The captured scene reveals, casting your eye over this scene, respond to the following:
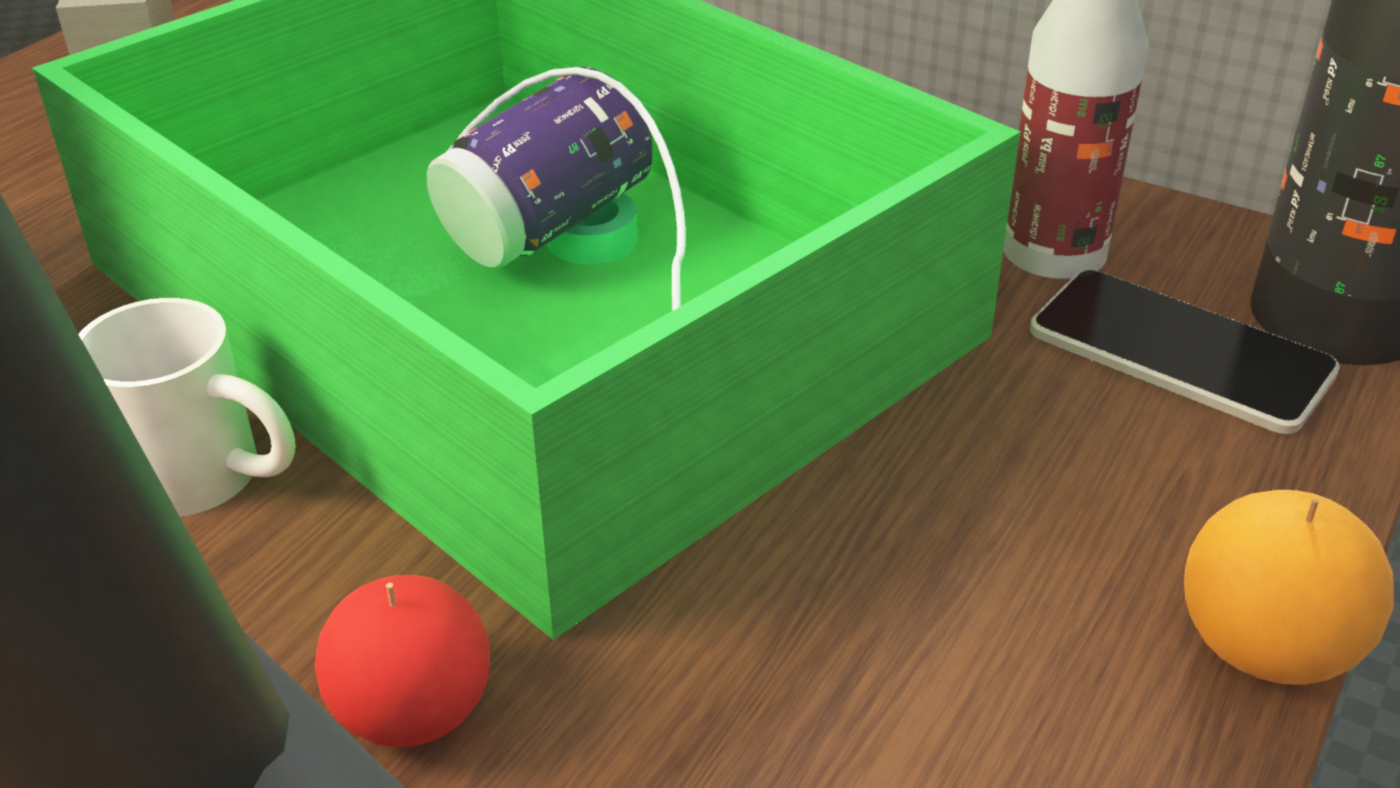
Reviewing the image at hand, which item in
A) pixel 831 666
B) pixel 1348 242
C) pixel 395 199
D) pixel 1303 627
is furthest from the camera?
pixel 395 199

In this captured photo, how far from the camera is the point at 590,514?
0.59m

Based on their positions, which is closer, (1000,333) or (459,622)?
(459,622)

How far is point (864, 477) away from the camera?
27.29 inches

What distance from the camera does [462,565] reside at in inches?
25.54

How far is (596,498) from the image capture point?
0.59 meters

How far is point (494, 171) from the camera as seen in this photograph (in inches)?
29.93

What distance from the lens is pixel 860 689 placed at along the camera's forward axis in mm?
593

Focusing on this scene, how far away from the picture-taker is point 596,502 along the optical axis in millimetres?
593

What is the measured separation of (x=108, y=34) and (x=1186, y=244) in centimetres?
66.5

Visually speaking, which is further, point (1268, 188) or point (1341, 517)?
point (1268, 188)

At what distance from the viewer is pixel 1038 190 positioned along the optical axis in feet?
2.61

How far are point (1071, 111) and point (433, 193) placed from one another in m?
0.34

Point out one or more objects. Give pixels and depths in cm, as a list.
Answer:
- mug [188,402]: 64.3 cm

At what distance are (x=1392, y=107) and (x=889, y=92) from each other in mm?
230

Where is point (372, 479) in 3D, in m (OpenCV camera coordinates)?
(-0.150, 0.039, 0.680)

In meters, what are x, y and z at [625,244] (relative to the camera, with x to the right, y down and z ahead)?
(-0.042, -0.084, 0.833)

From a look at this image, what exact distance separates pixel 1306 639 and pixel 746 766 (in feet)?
0.70
